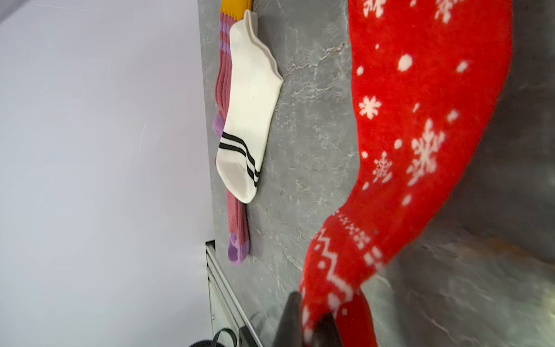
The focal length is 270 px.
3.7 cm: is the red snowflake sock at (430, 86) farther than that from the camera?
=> yes
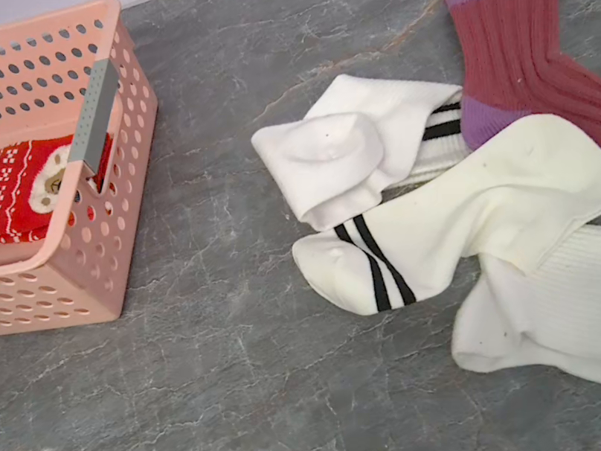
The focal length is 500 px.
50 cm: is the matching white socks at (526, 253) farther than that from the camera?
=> no
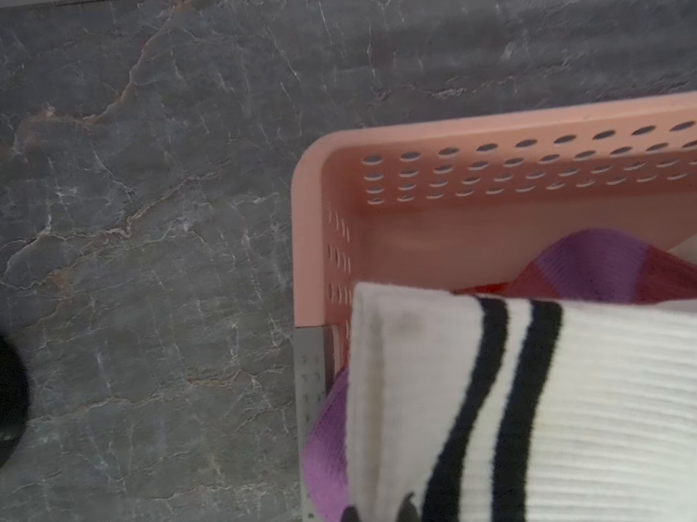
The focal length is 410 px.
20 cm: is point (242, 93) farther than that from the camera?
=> yes
